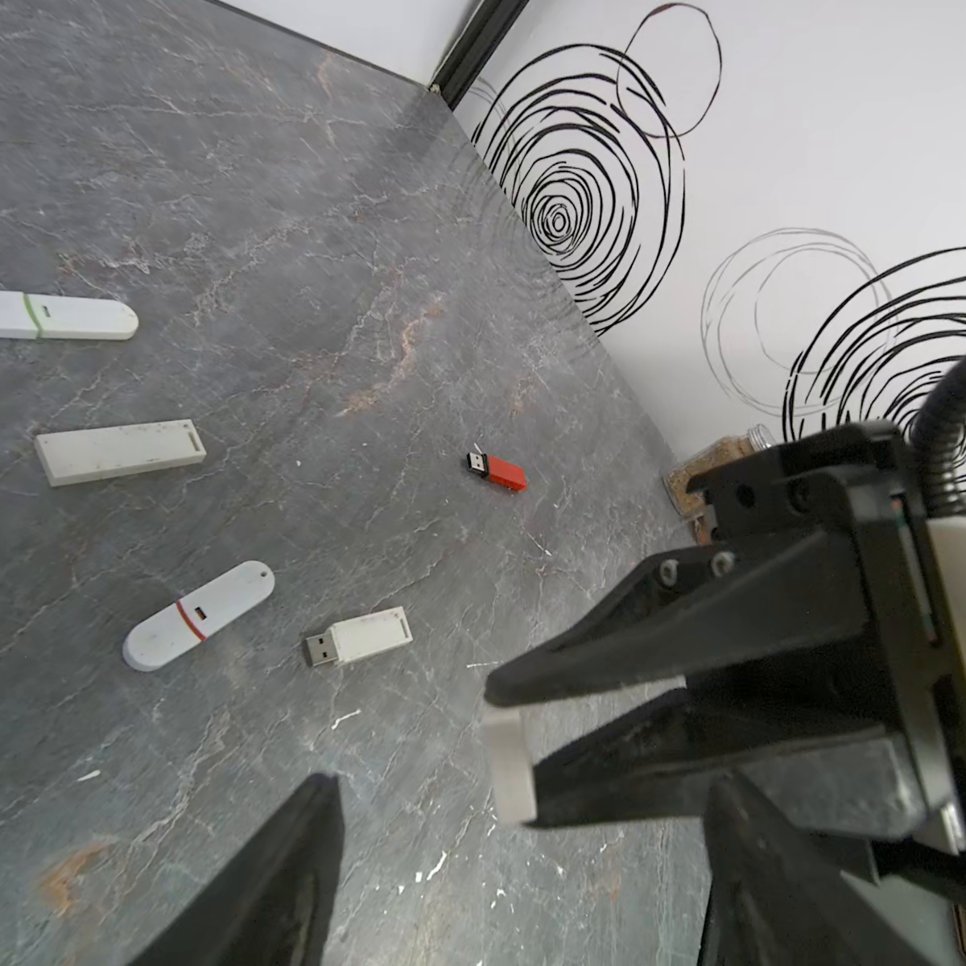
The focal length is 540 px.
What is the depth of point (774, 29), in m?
0.56
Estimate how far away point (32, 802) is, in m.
0.16
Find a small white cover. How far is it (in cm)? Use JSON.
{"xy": [512, 766], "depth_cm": 10.4}
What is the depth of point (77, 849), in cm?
16.6
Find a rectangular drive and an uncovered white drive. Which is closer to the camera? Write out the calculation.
Rectangular drive: at (121, 452), depth ≈ 21.9 cm
Uncovered white drive: at (355, 637), depth ≈ 25.6 cm
Compare the depths: 21.9 < 25.6
Closer: rectangular drive
